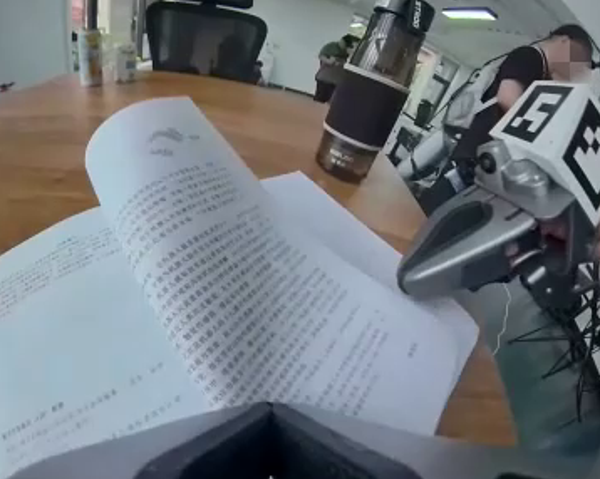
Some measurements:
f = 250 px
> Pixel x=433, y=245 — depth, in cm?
20.2 cm.
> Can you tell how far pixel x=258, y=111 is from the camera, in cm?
53.5 cm.
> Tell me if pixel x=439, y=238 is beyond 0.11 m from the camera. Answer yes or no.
Yes.
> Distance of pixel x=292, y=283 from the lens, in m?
0.182 m.
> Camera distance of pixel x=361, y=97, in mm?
299 mm.
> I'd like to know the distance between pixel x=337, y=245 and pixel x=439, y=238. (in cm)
8.9 cm.
